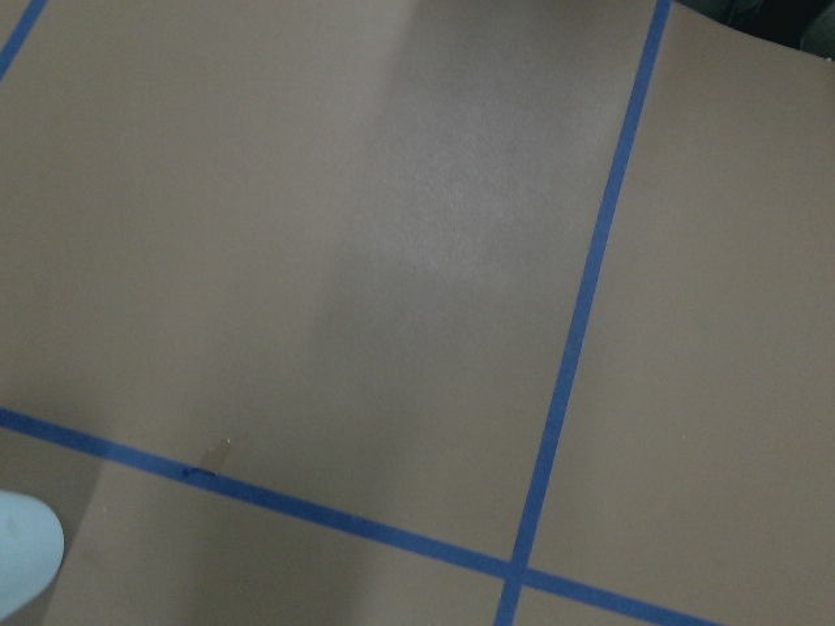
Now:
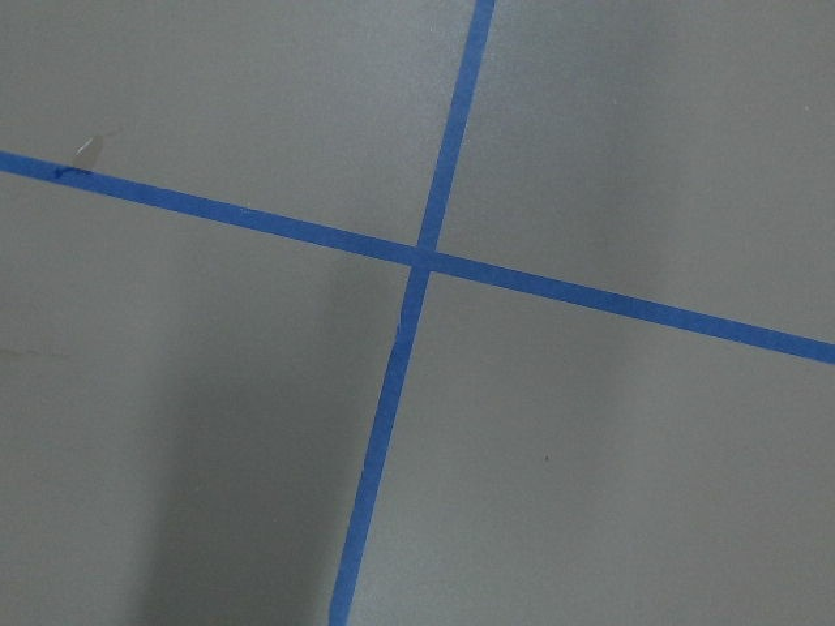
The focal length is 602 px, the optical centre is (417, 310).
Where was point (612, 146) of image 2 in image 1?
[681, 473]
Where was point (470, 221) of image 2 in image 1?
[558, 538]
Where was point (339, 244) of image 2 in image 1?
[441, 556]
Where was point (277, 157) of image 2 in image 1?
[388, 468]
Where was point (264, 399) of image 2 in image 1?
out of view
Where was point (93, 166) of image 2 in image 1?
[219, 468]
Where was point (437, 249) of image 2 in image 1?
[529, 566]
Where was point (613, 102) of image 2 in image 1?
[682, 432]
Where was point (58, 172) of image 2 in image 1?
[185, 472]
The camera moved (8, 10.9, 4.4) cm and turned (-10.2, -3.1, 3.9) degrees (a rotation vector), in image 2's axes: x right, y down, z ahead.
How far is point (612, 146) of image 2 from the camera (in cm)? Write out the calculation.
Same point in image 1: (681, 473)
Lens distortion: small
With the camera's turn undone = (681, 473) rotated by (10.2, 3.1, -3.9) degrees = (719, 346)
Parallax in y = 346 - 146 = 200 px
Pixels from centre = 346 - 310 = 36 px
Depth = (focal length · move down - pixels from centre · move ahead) / parallax = (602 · 10.9 - 36 · 4.4) / 200 = (6561.8 - 158.4) / 200 = 6403.4 / 200 = 32.0 cm
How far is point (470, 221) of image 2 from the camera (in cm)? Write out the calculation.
Same point in image 1: (558, 538)
Lens distortion: small
With the camera's turn undone = (558, 538) rotated by (10.2, 3.1, -3.9) degrees = (596, 414)
Parallax in y = 414 - 221 = 193 px
Pixels from centre = 414 - 310 = 104 px
Depth = (focal length · move down - pixels from centre · move ahead) / parallax = (602 · 10.9 - 104 · 4.4) / 193 = (6561.8 - 457.6) / 193 = 6104.2 / 193 = 31.6 cm
